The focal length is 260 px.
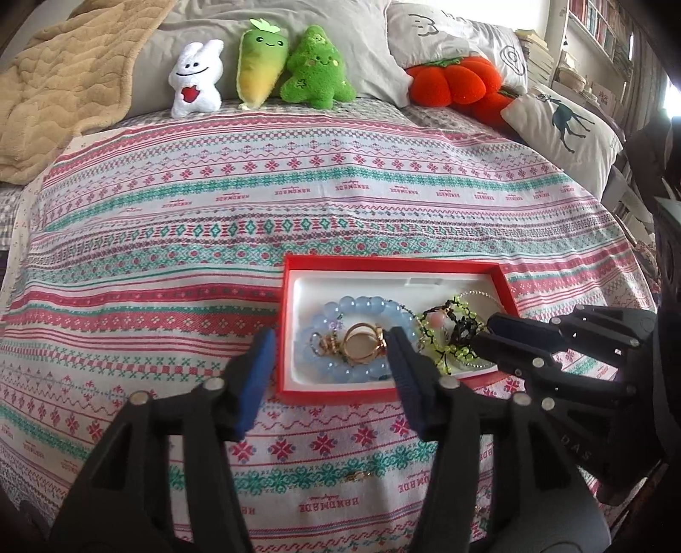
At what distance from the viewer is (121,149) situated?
28.1cm

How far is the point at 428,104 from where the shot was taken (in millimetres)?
615

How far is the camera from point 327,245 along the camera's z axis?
23.9 centimetres

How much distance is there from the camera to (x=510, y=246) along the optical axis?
283 mm

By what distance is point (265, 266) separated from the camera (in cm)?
22.6

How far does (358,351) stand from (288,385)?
0.159 feet

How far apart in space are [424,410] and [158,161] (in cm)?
39.4

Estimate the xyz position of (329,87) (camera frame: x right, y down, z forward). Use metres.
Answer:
(0.000, -0.373, 0.448)

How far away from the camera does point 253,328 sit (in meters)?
0.196

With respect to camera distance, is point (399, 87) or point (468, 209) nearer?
point (468, 209)

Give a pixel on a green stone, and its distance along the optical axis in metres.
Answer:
[445,349], 0.161 metres

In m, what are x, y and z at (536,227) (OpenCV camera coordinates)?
(0.336, -0.066, 0.323)

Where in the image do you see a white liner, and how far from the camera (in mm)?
[295,275], 182 mm

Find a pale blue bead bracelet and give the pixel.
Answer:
(370, 303)

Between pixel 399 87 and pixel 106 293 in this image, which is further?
pixel 399 87

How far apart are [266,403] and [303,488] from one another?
68mm

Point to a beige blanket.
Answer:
(64, 85)

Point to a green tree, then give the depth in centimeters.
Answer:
(318, 67), 41.4 centimeters

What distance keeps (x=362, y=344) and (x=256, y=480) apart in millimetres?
115

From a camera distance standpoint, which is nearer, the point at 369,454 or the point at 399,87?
the point at 369,454

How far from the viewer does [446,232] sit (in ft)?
0.939

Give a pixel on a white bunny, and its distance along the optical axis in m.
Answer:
(196,81), 0.373 m

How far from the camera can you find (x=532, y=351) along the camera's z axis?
4.13 inches
